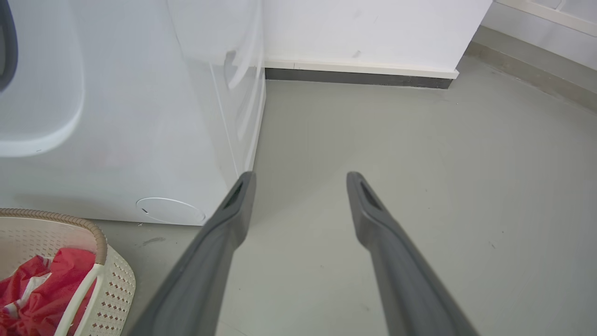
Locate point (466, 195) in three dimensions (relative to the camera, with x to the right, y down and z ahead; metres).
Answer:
(0.421, 0.074, 0.560)

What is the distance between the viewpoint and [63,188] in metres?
0.35

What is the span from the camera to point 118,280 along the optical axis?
0.32 m

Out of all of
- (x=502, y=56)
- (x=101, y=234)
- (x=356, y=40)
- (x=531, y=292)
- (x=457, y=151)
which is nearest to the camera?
(x=101, y=234)

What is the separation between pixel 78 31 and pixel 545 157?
1035mm

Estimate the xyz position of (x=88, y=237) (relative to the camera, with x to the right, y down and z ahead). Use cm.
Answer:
(-32.0, 11.2, 34.2)

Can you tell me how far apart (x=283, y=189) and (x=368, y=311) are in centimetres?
30.1

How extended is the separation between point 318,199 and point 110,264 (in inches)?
15.38

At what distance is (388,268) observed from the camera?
0.231 ft

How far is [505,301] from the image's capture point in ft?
1.35

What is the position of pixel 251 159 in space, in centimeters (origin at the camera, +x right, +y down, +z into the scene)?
(-10.8, -1.4, 54.9)

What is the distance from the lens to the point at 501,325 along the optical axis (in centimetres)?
38.7

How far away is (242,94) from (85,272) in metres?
0.39

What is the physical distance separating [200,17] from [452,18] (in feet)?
2.54

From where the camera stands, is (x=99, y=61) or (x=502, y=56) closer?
(x=99, y=61)

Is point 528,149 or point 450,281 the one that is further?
point 528,149

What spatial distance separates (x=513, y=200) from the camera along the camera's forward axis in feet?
1.82

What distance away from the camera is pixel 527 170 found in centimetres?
61.7

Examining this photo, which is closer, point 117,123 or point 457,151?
point 117,123

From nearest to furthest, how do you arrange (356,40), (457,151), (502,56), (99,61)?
1. (99,61)
2. (457,151)
3. (356,40)
4. (502,56)

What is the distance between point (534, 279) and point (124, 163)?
76.1 cm

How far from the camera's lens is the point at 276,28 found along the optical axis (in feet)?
2.38

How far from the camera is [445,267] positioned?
17.74 inches
